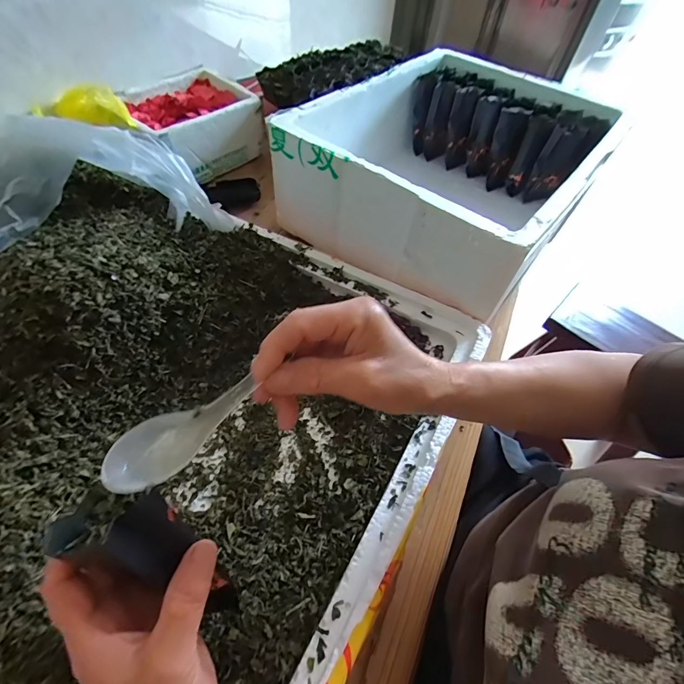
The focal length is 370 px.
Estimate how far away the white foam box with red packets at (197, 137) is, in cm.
66.9
